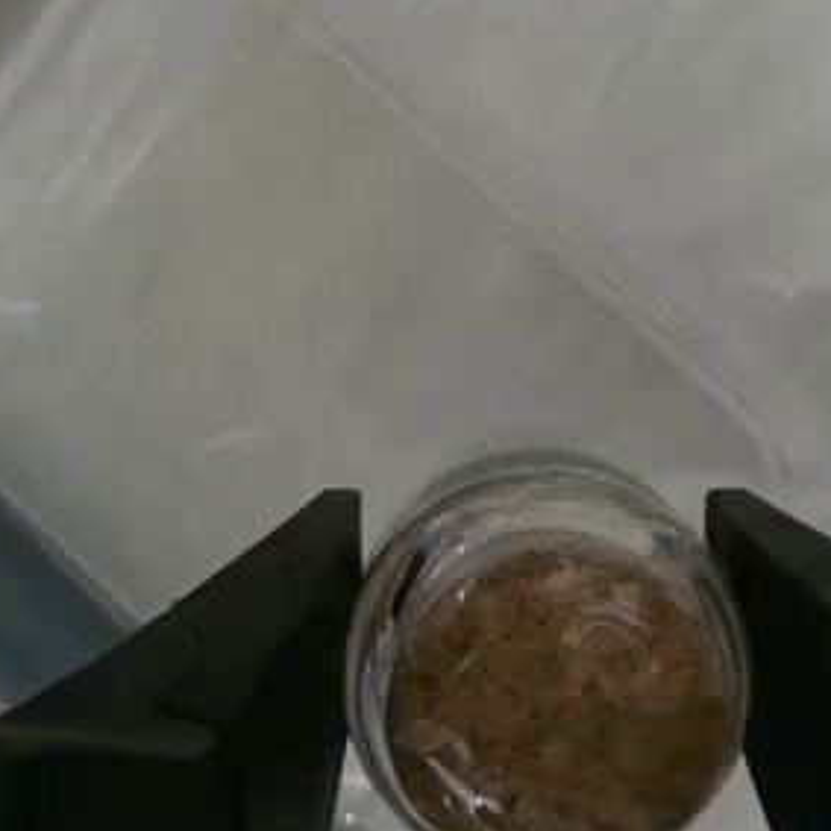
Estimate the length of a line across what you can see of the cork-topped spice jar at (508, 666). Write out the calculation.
Physical size ≈ 3.2 cm
Endpoints: (350, 666), (744, 666)
Apparent size = 744 − 350 = 394 px
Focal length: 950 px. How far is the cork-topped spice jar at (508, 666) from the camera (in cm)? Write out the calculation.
Depth = focal length × physical size / apparent size = 950 × 3.2 / 394 = 7.7 cm
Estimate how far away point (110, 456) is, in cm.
20.3
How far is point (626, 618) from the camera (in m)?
0.07
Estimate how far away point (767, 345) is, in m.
0.18
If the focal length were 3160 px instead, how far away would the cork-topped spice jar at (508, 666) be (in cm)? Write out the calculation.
Depth = focal length × physical size / apparent size = 3160 × 3.2 / 394 = 25.7 cm
